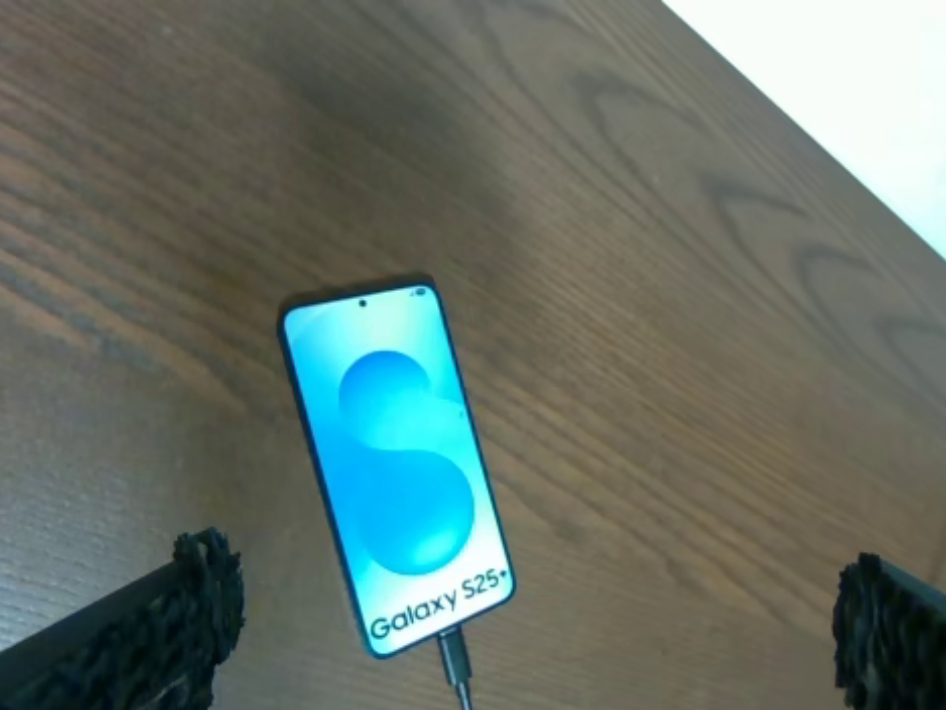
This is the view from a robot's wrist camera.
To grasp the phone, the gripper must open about 73 mm.
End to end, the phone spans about 158 mm.
